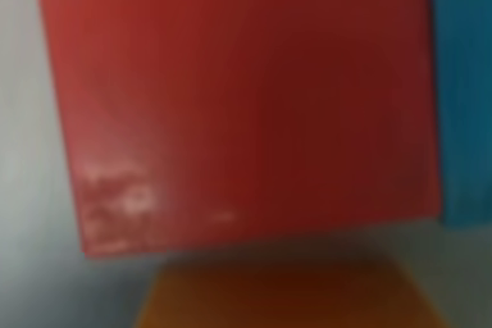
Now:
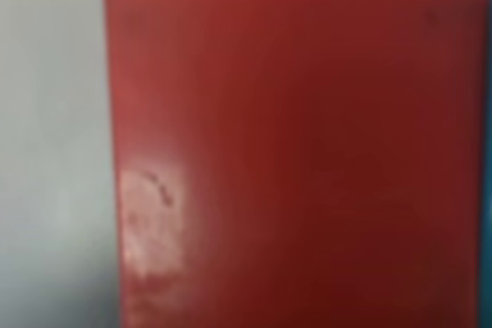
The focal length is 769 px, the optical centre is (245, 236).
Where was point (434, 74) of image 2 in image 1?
[376, 11]
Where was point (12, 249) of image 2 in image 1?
out of view
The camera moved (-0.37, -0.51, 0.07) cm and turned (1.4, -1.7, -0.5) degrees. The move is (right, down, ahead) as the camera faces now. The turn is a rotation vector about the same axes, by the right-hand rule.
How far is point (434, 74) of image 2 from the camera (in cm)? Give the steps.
Match in image 1: (376, 11)
Lens distortion: small
With the camera's turn undone = (376, 11) rotated by (-1.4, 1.7, 0.5) degrees = (401, 31)
Disparity in y = 31 - 74 = -43 px
Pixels from centre = 31 - 236 = -205 px
Depth = (focal length · move down - pixels from centre · move ahead) / disparity = (769 · (-0.51) - (-205) · 0.07) / (-43) = (-392.19 - (-14.35)) / (-43) = -377.84 / (-43) = 8.8 cm
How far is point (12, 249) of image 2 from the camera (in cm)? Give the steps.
Match in image 1: out of view, so can't triangulate
Estimated depth ≈ 12.5 cm
